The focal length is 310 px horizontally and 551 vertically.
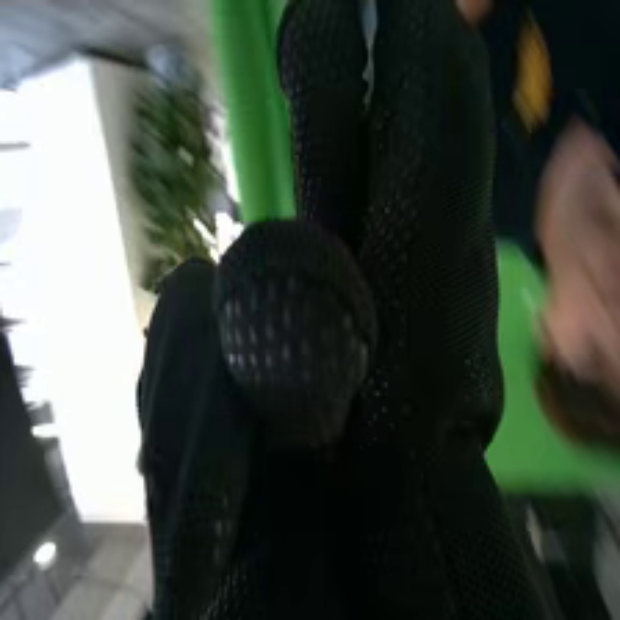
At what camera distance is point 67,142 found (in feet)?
7.909

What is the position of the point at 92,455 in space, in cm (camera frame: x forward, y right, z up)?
(282.3, -200.4, -75.4)

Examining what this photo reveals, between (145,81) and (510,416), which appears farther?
(145,81)

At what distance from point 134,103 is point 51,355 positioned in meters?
1.447

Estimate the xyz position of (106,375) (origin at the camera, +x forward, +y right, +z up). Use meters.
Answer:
(2.687, -1.785, -0.326)

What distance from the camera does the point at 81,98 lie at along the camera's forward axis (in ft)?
7.696

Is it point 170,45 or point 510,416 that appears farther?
point 170,45

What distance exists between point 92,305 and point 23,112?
952 mm

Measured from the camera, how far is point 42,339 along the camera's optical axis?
271.0cm

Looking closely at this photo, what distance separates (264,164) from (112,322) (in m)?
1.777

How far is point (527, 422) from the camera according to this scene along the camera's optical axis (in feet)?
4.015

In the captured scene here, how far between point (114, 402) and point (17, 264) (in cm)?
101.8

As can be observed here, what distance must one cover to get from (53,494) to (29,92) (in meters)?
2.618

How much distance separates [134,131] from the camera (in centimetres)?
262.7

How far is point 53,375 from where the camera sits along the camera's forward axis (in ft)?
9.028

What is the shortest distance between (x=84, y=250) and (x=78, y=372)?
0.634 metres

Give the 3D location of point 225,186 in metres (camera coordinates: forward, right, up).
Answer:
(2.735, -0.764, 0.597)

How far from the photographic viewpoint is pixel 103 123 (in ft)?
7.793

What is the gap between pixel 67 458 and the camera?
112.59 inches

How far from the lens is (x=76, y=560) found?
2.740 m
